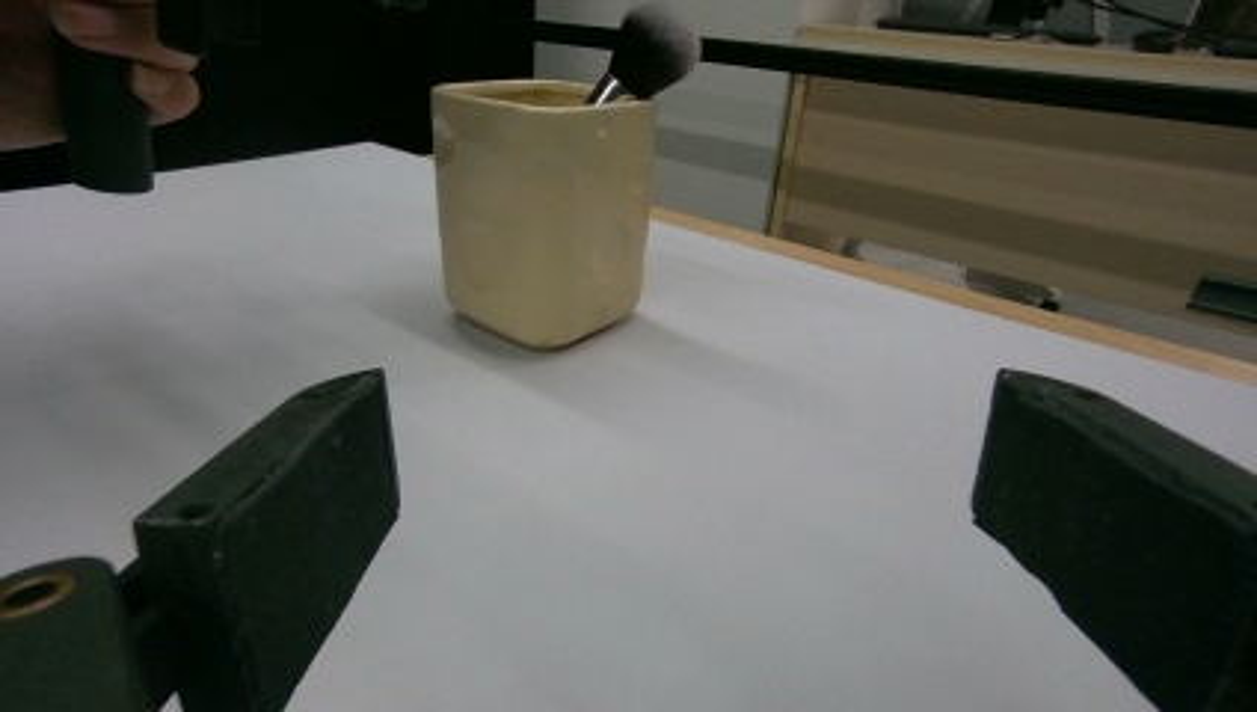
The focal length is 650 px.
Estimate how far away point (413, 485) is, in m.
0.219
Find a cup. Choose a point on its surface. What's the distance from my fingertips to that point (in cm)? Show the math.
Where the fingertips would meet: at (678, 393), depth ~ 11.2 cm
Cup: at (544, 209), depth ~ 26.2 cm
Forward = object depth - fingertip depth = 26.2 - 11.2 = 15.0 cm
Right of the fingertips ~ -4.3 cm
Down from the fingertips ~ -6.6 cm
Straight-line distance = sqrt(forward**2 + right**2 + down**2) = sqrt(15.0**2 + (-4.3)**2 + (-6.6)**2) = 16.9 cm
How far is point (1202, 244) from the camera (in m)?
1.109
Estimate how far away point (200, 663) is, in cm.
6.0
